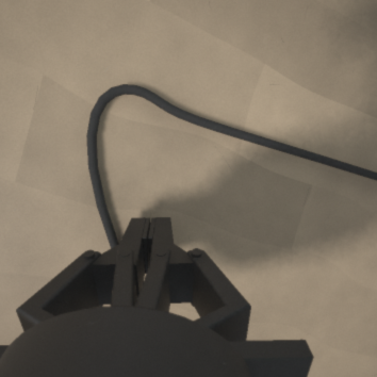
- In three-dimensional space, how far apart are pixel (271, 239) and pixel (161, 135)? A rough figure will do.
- 10 cm
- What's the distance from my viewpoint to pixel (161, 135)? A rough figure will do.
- 14 cm
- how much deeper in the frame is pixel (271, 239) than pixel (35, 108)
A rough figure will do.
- 4 cm
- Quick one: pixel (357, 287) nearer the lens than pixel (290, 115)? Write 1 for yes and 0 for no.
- 0
